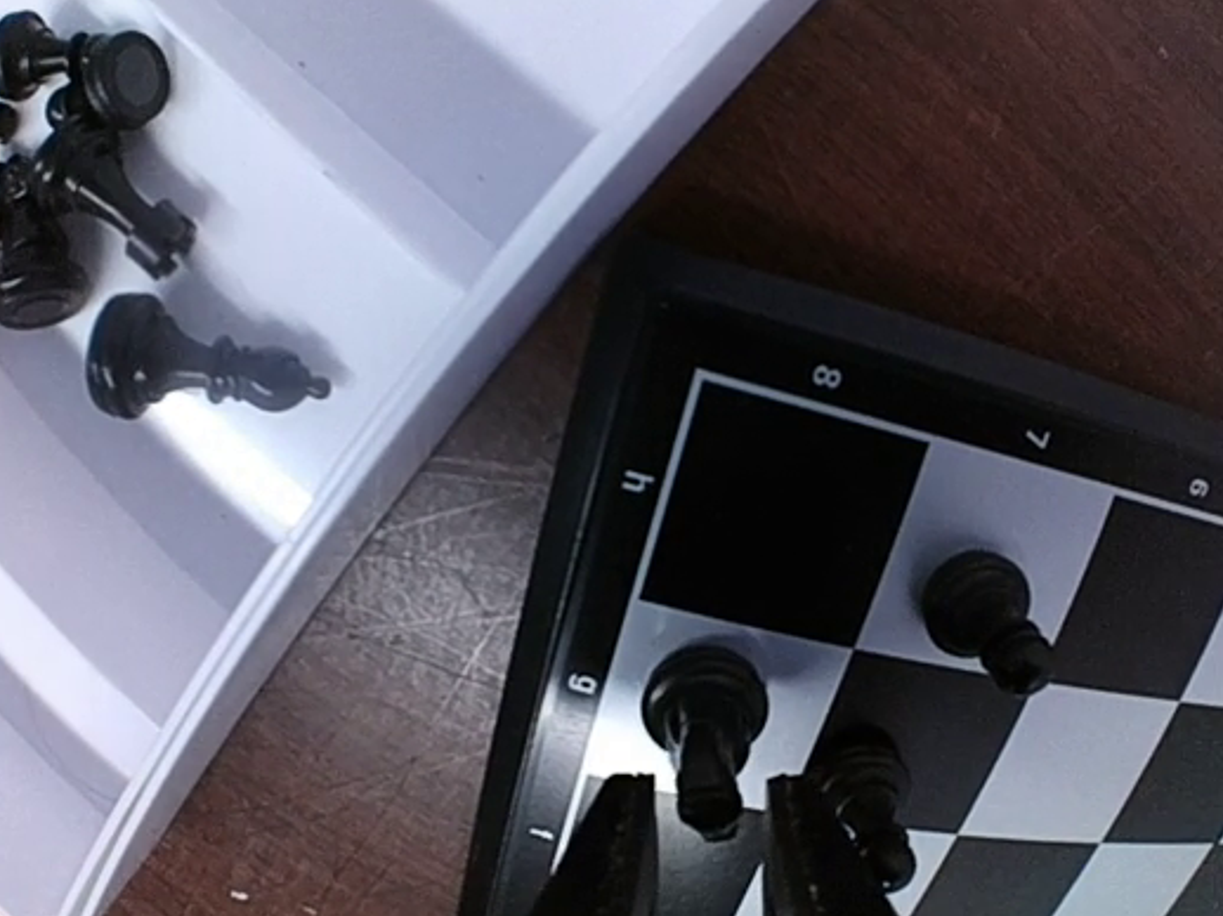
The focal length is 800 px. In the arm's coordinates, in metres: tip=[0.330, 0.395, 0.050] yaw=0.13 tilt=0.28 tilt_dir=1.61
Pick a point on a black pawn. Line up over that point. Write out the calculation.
Black pawn: at (709, 697)
Going straight down, the gripper lands at: (709, 813)
Error right in the picture ≈ 0.000 m
Error up in the picture ≈ 0.010 m
Picture right, in the arm's axes = (cos(yaw), sin(yaw)) = (cos(0.13), sin(0.13)) = (0.992, 0.130)
Picture up, in the arm's axes = (-sin(yaw), cos(yaw)) = (-0.130, 0.992)
Move = error right × picture right + error up × picture up = 0.000 × (0.992, 0.130) + 0.010 × (-0.130, 0.992) = (-0.001, 0.010) m
Target = tip + move = (0.330, 0.395) + (-0.001, 0.010) = (0.329, 0.405) m
Distance to move = √((-0.001)² + 0.010²) = 0.010 m
Lined up to begin with (within 0.02 m)? 0.010 < 0.02, so yes
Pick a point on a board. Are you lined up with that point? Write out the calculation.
Board: at (787, 449)
Going straight down, the gripper lands at: (709, 813)
Error right in the picture ≈ 0.012 m
Error up in the picture ≈ 0.044 m
Picture right, in the arm's axes = (cos(yaw), sin(yaw)) = (cos(0.13), sin(0.13)) = (0.992, 0.130)
Picture up, in the arm's axes = (-sin(yaw), cos(yaw)) = (-0.130, 0.992)
Move = error right × picture right + error up × picture up = 0.012 × (0.992, 0.130) + 0.044 × (-0.130, 0.992) = (0.006, 0.045) m
Target = tip + move = (0.330, 0.395) + (0.006, 0.045) = (0.336, 0.440) m
Distance to move = √(0.006² + 0.045²) = 0.045 m
Lined up (within 0.02 m)? 0.045 ≥ 0.02, so no
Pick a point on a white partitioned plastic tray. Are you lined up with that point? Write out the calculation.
White partitioned plastic tray: at (445, 38)
Going straight down, the gripper lands at: (709, 813)
Error right in the picture ≈ -0.035 m
Error up in the picture ≈ 0.102 m
Picture right, in the arm's axes = (cos(yaw), sin(yaw)) = (cos(0.13), sin(0.13)) = (0.992, 0.130)
Picture up, in the arm's axes = (-sin(yaw), cos(yaw)) = (-0.130, 0.992)
Move = error right × picture right + error up × picture up = -0.035 × (0.992, 0.130) + 0.102 × (-0.130, 0.992) = (-0.048, 0.097) m
Target = tip + move = (0.330, 0.395) + (-0.048, 0.097) = (0.282, 0.492) m
Distance to move = √((-0.048)² + 0.097²) = 0.108 m
Lined up (within 0.02 m)? 0.108 ≥ 0.02, so no
